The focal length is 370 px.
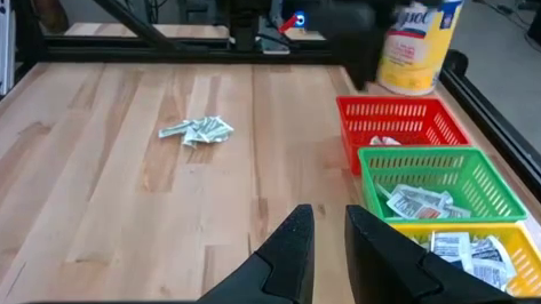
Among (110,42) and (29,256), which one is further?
(110,42)

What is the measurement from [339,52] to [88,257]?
1.051 ft

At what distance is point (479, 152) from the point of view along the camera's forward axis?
16.45 inches

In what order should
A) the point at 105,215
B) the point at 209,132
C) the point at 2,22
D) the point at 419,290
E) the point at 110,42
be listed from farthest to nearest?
the point at 110,42
the point at 2,22
the point at 209,132
the point at 105,215
the point at 419,290

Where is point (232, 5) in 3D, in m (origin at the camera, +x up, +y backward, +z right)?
(0.245, -0.636, -0.061)

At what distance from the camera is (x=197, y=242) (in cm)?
38.7

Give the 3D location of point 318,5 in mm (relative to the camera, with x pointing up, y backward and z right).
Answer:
(125, -318, 41)

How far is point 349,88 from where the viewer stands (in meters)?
0.646

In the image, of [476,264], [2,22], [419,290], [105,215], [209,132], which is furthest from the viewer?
[2,22]

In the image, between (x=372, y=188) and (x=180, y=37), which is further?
(x=180, y=37)

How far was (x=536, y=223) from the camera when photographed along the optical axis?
40.8 centimetres

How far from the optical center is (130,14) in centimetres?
64.7

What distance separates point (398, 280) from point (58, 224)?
42.0 cm

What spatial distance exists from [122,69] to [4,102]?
18.0 centimetres

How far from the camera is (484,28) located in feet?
11.458

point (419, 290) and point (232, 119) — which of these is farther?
point (232, 119)

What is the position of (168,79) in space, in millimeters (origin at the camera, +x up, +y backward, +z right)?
(123, -653, -171)

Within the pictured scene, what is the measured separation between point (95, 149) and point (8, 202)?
4.42 inches

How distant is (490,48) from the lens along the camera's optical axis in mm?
3103

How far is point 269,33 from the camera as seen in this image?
72.3 centimetres

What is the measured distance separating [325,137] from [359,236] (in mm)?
453

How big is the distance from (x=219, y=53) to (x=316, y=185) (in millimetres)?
359

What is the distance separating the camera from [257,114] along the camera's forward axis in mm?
575
